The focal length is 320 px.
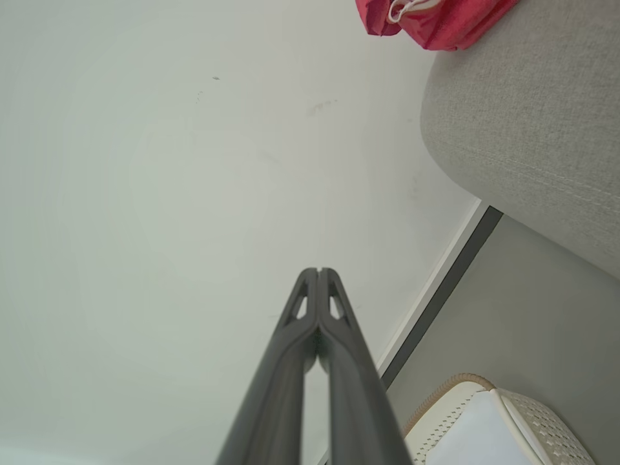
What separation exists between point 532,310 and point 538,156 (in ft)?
1.388

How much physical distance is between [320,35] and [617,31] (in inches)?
16.25

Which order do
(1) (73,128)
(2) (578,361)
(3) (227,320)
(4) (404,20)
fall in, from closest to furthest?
(4) (404,20) < (2) (578,361) < (1) (73,128) < (3) (227,320)

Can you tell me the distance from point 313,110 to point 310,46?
90 millimetres

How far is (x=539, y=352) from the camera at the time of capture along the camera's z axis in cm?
47.9

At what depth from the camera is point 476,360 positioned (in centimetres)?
58.8

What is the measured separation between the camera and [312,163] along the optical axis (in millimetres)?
564

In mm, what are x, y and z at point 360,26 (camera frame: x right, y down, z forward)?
(77, -313, 494)

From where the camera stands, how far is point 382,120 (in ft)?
1.794

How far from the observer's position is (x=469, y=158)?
1.005ft

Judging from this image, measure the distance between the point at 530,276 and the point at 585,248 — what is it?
1.286 ft

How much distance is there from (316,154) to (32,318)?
0.653m

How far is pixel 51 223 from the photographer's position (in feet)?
1.831

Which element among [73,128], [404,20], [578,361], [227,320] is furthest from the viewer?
[227,320]

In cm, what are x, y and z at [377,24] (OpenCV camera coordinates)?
(6.1, -18.8, 29.1)

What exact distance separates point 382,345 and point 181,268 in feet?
1.583

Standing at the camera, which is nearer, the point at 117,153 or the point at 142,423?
the point at 117,153

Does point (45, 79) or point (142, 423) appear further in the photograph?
point (142, 423)

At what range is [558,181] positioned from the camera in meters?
0.201

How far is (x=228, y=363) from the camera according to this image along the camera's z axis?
2.334ft

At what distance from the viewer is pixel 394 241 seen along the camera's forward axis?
63.4 centimetres

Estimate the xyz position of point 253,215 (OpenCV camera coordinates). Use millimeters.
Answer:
(-104, -31, 589)

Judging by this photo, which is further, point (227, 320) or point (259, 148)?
point (227, 320)
